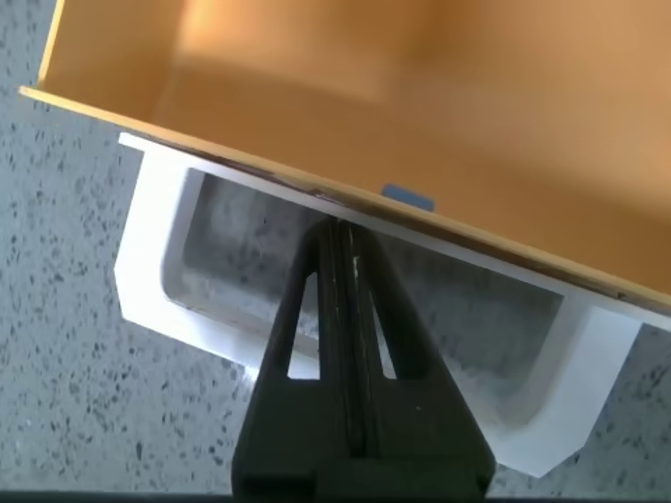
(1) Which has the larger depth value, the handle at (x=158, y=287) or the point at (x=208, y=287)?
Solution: The point at (x=208, y=287) sits farther back.
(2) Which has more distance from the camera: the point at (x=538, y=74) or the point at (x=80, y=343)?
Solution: The point at (x=80, y=343) lies farther out.
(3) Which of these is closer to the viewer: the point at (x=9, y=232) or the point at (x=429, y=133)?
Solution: The point at (x=429, y=133), it seems.
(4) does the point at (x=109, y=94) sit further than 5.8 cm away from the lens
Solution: Yes
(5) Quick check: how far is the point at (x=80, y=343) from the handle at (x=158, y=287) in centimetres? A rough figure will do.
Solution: Around 8 cm.
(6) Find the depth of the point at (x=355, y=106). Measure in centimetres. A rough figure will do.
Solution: The depth is 14 cm.
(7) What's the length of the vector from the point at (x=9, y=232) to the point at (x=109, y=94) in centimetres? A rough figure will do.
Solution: Roughly 10 cm.
